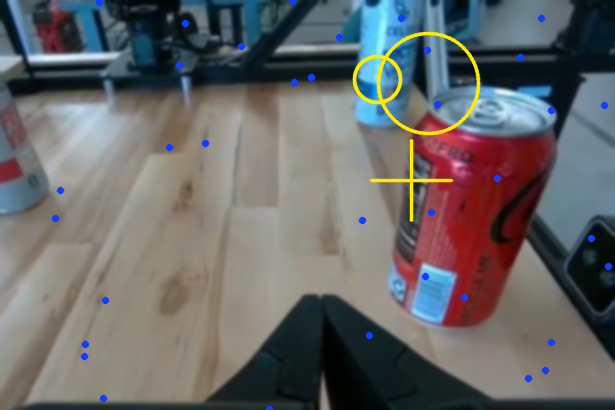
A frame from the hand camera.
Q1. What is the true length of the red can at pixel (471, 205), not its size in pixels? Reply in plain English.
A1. Probably 0.128 metres.

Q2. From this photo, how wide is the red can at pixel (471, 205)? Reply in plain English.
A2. 0.060 metres, roughly.

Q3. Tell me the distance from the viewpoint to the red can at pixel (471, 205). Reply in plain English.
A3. Somewhere near 0.194 metres.

